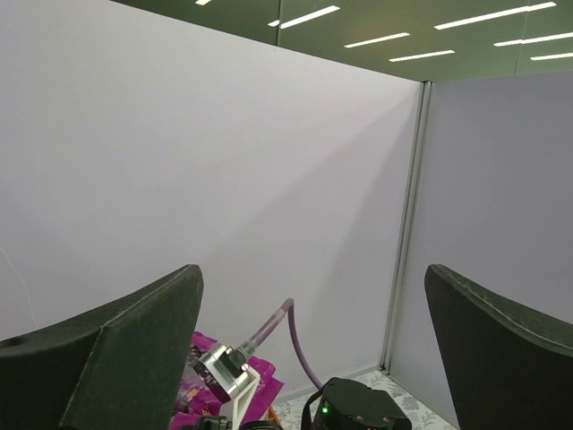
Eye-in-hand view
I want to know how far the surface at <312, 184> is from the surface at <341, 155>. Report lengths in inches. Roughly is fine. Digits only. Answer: 5
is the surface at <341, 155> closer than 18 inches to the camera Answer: Nope.
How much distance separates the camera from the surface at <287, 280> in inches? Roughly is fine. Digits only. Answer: 41
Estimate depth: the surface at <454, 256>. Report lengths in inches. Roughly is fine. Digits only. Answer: 42
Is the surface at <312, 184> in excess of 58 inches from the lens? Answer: Nope.
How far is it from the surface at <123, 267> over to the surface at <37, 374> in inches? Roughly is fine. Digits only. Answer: 33
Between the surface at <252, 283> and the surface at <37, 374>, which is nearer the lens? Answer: surface at <37, 374>
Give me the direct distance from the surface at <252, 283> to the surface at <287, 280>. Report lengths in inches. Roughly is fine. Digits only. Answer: 4
